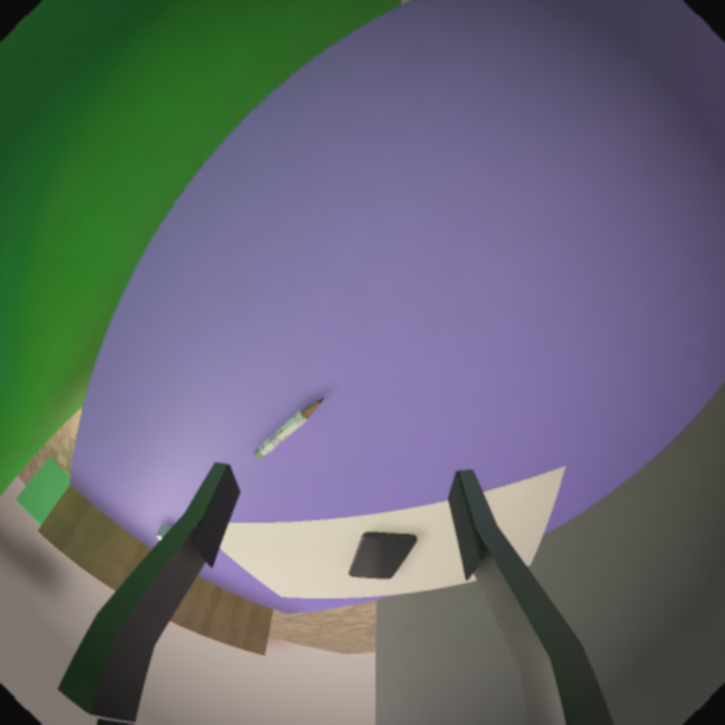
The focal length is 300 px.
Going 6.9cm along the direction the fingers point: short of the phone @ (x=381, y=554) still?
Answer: Yes
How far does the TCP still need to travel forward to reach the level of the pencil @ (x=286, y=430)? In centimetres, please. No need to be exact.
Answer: 10cm
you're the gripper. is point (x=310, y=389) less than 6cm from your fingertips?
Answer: No
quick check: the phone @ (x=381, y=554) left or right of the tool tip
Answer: Right
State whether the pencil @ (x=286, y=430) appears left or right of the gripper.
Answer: Left
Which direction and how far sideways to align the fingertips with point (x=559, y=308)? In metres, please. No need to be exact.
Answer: 0.16m to the right
